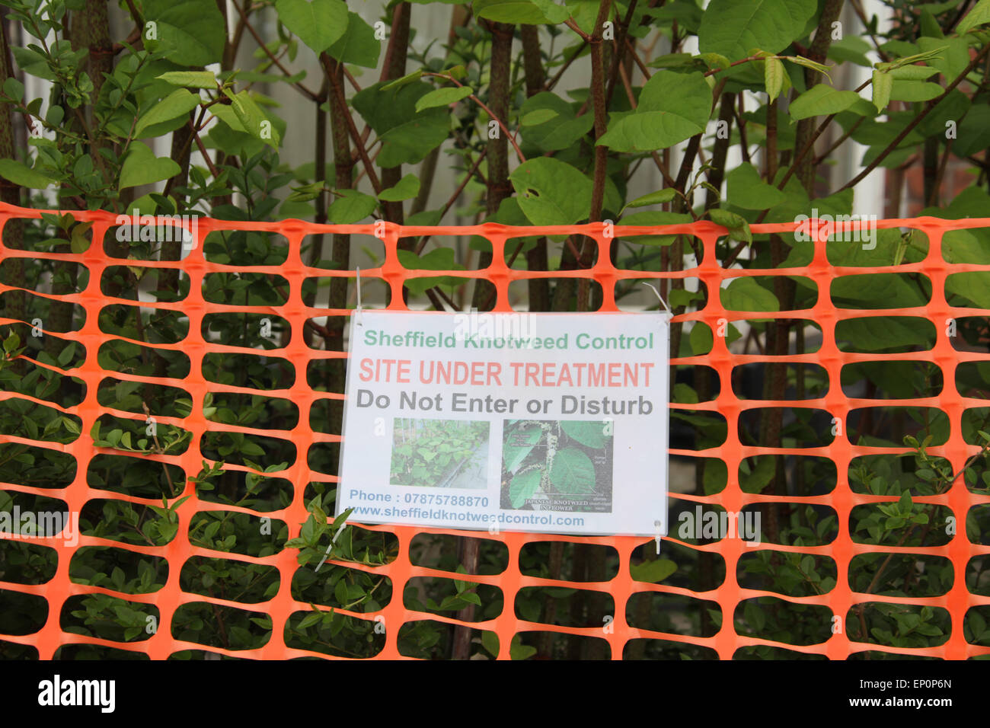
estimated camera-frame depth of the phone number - 1071 mm
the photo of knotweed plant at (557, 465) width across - 106 mm
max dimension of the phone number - 81 mm
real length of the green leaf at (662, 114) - 109 mm
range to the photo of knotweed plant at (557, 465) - 1062 mm
